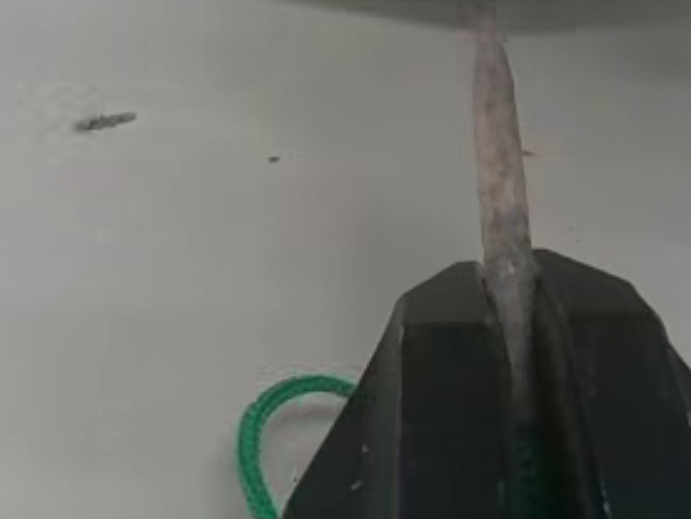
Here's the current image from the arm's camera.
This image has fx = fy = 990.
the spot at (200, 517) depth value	12 cm
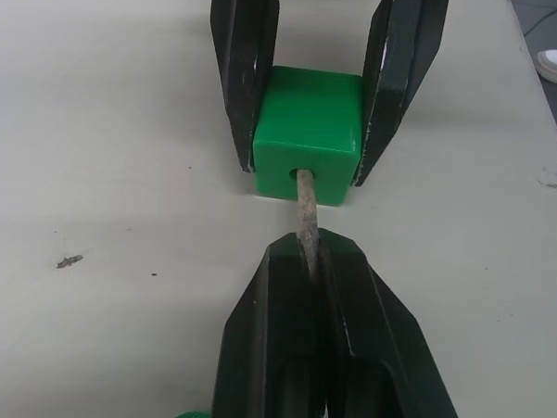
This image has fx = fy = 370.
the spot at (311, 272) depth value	8 cm
